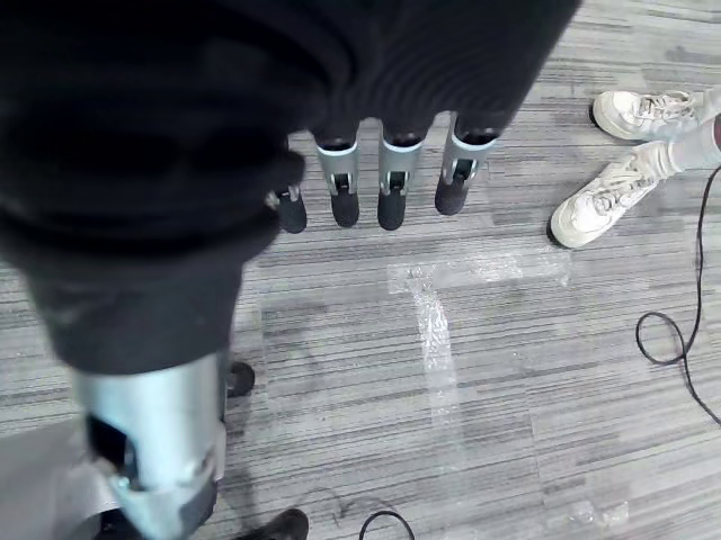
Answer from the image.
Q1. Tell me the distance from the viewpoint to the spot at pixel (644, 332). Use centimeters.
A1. It's about 72.3 centimeters away.

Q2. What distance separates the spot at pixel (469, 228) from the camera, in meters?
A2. I'd say 0.678 meters.

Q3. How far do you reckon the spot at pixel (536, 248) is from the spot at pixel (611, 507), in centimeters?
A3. It comes to 49.3 centimeters.

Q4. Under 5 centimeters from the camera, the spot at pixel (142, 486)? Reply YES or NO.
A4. NO

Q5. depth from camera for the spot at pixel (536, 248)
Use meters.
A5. I'd say 0.702 meters.

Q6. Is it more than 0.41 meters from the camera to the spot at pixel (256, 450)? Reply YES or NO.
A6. YES

